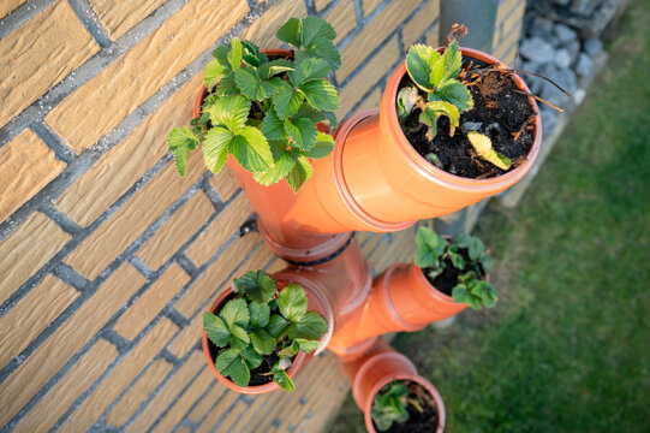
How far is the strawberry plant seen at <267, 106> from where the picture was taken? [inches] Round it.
20

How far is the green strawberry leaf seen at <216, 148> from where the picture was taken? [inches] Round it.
18

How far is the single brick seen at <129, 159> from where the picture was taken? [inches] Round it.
21

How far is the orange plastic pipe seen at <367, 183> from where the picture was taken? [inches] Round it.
20

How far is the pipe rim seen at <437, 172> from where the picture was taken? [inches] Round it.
17

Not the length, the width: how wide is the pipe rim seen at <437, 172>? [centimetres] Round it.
13

